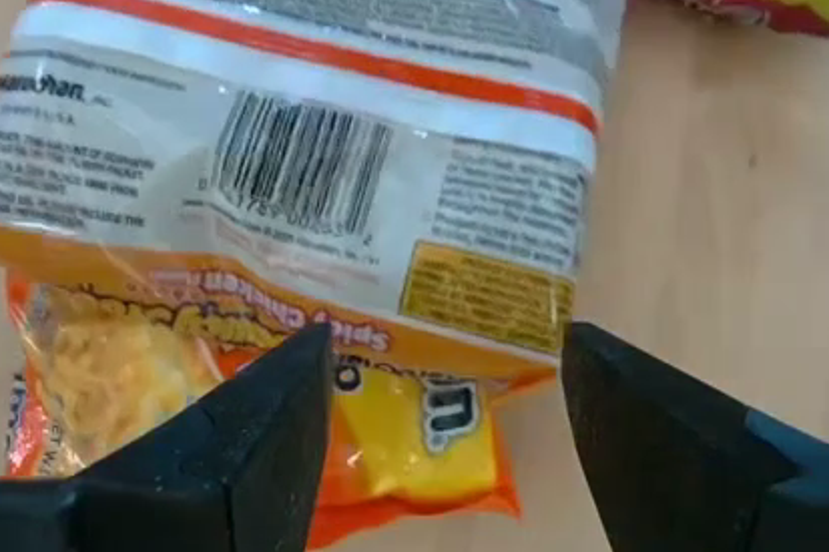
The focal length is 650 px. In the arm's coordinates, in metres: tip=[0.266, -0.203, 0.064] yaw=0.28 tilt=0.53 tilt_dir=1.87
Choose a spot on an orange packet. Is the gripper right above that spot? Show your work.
Orange packet: pixel (410, 436)
Where the gripper would land: (438, 347)
Offset right in the picture ≈ -0.005 m
Offset up in the picture ≈ -0.025 m
Picture right, in the arm's axes = (cos(yaw), sin(yaw)) = (cos(0.28), sin(0.28)) = (0.961, 0.276)
Picture up, in the arm's axes = (-sin(yaw), cos(yaw)) = (-0.276, 0.961)
Move = offset right * picture right + offset up * picture up = -0.005 * (0.961, 0.276) + (-0.025) * (-0.276, 0.961) = (0.002, -0.025) m
New position = tip + move = (0.266, -0.203) + (0.002, -0.025) = (0.268, -0.228) m
Distance to move = sqrt(0.002^2 + (-0.025)^2) = 0.025 m
Lined up (within 0.02 m)? 0.025 >= 0.02, so no
